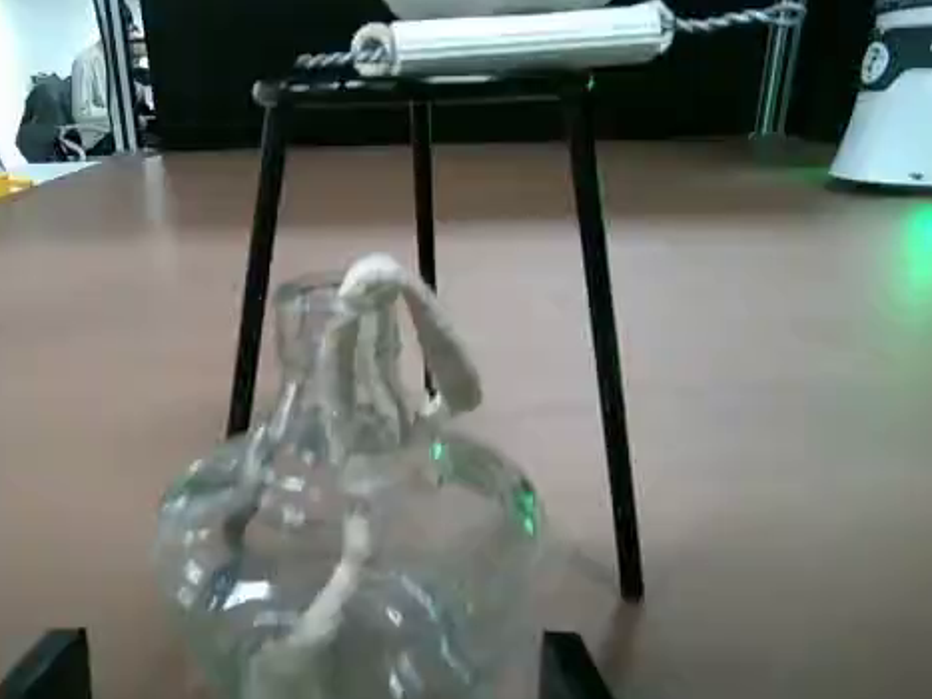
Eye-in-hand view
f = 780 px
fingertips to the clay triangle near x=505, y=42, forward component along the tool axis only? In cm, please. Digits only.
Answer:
1.5
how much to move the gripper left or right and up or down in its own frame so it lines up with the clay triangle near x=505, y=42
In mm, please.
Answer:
right: 37, up: 120
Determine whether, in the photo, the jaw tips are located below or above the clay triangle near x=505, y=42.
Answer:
below
